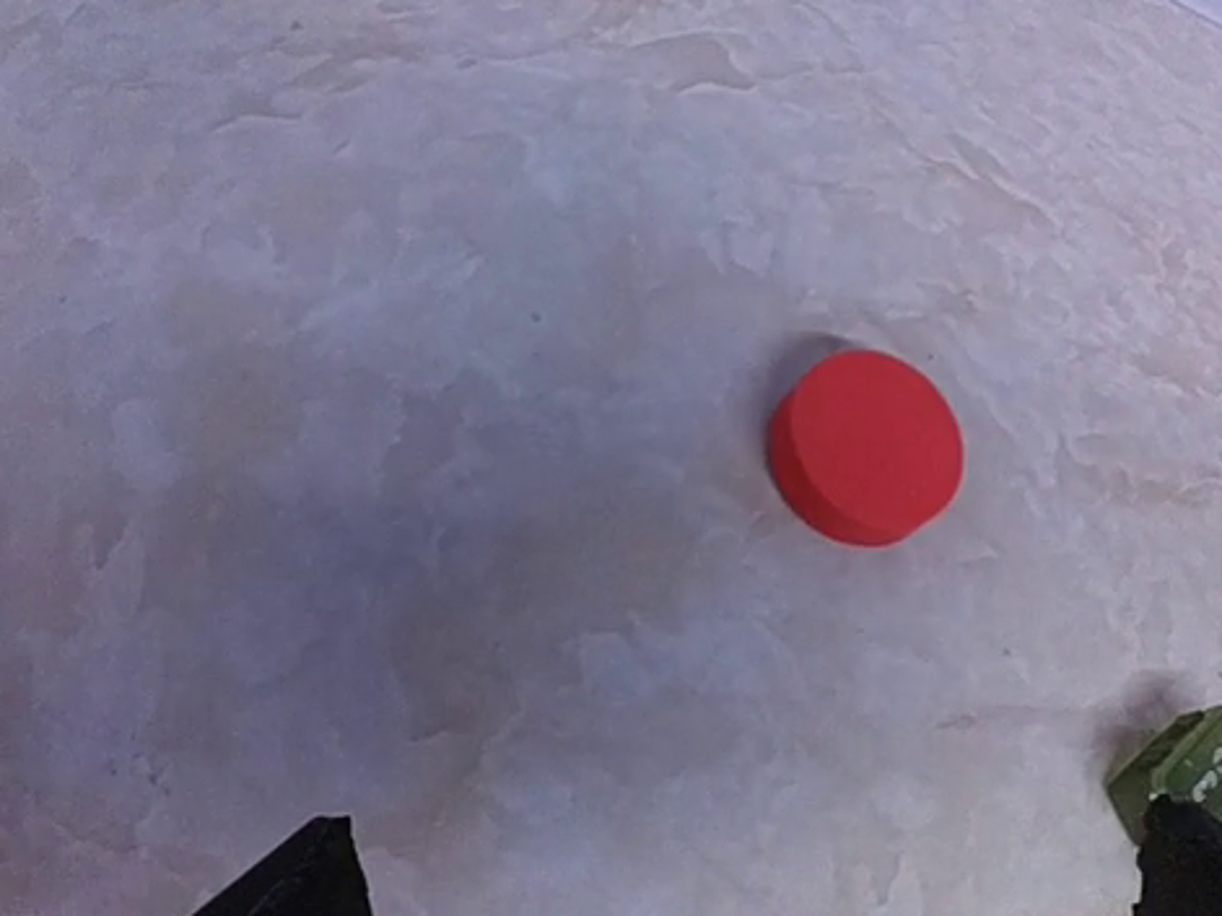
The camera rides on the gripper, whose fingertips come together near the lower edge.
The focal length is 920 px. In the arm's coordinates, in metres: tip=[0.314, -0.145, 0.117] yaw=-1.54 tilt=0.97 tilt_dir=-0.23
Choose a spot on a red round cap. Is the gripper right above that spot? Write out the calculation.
Red round cap: pixel (862, 437)
Where the gripper would land: (575, 858)
Gap right in the image ≈ 0.066 m
Gap up in the image ≈ 0.105 m
Image right, in the arm's axes = (cos(yaw), sin(yaw)) = (cos(-1.54), sin(-1.54)) = (0.031, -1.000)
Image up, in the arm's axes = (-sin(yaw), cos(yaw)) = (1.000, 0.031)
Move = gap right × image right + gap up × image up = 0.066 × (0.031, -1.000) + 0.105 × (1.000, 0.031) = (0.107, -0.063) m
Target = tip + move = (0.314, -0.145) + (0.107, -0.063) = (0.421, -0.208) m
Length of the move = √(0.107² + (-0.063)²) = 0.124 m
Lined up (within 0.02 m)? 0.124 ≥ 0.02, so no
